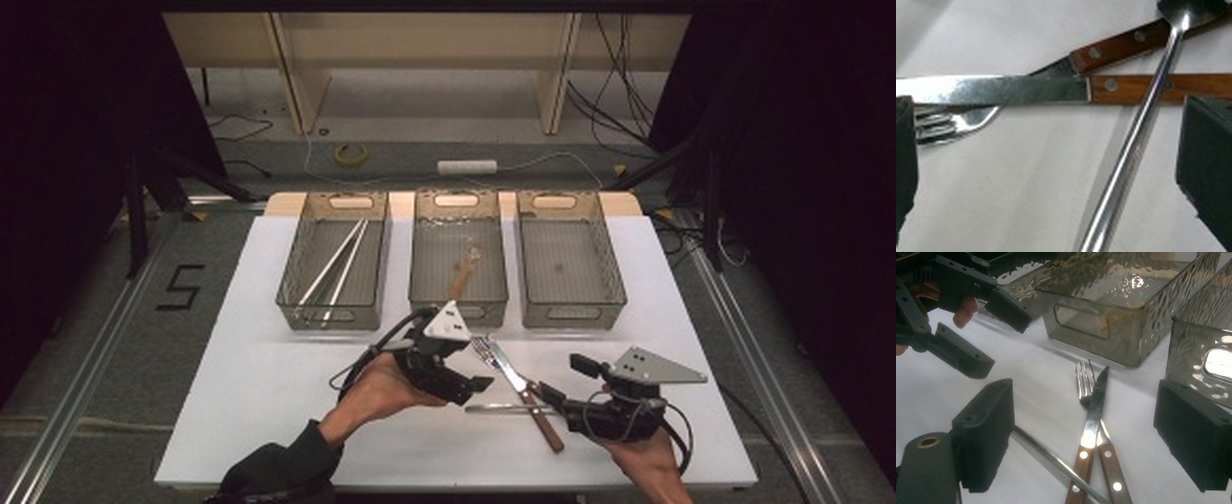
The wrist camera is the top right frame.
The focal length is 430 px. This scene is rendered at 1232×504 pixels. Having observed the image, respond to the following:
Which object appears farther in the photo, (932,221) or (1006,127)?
(1006,127)

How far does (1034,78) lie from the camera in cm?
20.4

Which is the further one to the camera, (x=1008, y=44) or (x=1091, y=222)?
(x=1008, y=44)

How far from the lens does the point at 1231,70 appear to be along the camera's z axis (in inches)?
9.19

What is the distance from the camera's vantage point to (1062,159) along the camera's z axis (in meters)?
0.198

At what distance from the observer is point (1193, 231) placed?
0.193 metres

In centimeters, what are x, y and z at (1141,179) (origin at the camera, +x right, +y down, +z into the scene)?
(3.4, 2.4, 20.0)

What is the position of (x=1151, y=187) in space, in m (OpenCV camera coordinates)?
(0.038, 0.027, 0.199)

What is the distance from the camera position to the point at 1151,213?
194 mm

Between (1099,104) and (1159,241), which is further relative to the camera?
(1099,104)

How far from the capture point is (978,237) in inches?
6.98

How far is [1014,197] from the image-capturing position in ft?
0.614

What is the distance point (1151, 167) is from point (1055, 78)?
0.196 ft

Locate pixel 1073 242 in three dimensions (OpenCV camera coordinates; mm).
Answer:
(3, 48, 183)

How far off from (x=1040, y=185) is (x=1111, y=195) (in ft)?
0.101

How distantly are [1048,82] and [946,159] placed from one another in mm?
59

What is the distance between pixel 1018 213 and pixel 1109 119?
6.3cm

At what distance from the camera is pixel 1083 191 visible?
193 mm

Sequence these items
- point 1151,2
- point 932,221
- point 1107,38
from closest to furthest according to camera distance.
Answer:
point 932,221, point 1107,38, point 1151,2

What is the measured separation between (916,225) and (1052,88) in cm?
8.5

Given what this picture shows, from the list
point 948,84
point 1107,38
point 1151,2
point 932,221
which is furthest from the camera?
point 1151,2

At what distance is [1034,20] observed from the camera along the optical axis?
230 mm

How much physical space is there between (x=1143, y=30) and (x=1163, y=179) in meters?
0.076
